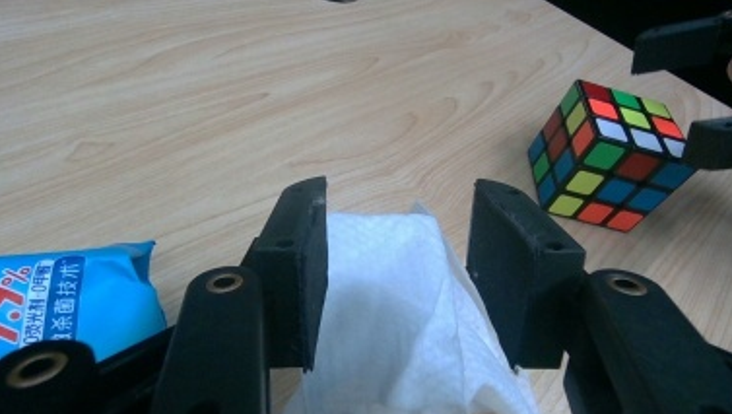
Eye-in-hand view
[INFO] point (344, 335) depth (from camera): 0.110 m
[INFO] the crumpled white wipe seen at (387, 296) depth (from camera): 0.114 m
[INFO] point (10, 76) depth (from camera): 0.219 m
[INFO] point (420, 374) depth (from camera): 0.103 m
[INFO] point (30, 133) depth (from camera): 0.199 m
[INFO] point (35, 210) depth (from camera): 0.174 m
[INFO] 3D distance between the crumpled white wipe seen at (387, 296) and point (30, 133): 0.197 m
